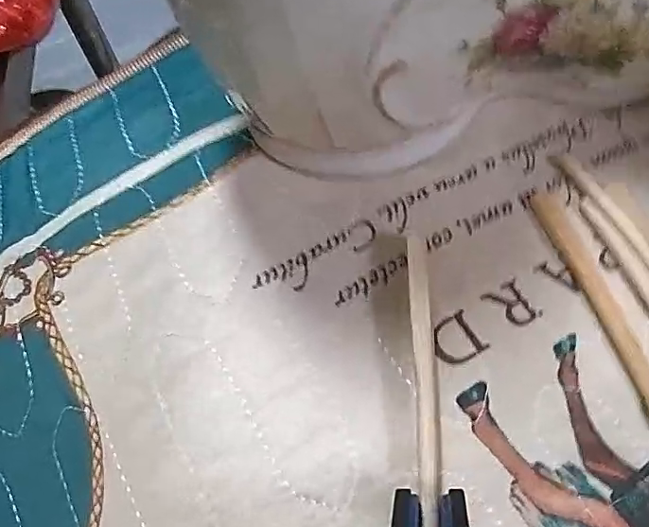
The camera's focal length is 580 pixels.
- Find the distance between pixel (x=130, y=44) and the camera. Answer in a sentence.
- The range from the camera to pixel (x=130, y=44) is 116.2 centimeters.
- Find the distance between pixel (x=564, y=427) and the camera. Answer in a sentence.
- The range from the camera to pixel (x=564, y=427) is 12.6 centimeters.
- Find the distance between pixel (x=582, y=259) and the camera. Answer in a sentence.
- The range from the camera to pixel (x=582, y=259) is 14.8 centimeters.
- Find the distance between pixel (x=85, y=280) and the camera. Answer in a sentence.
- The range from the camera to pixel (x=85, y=280) is 17.2 centimeters.
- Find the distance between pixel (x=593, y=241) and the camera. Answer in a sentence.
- The range from the camera to pixel (x=593, y=241) is 15.3 centimeters.
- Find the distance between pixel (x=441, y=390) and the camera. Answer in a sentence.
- The range from the camera to pixel (x=441, y=390) is 13.7 centimeters.
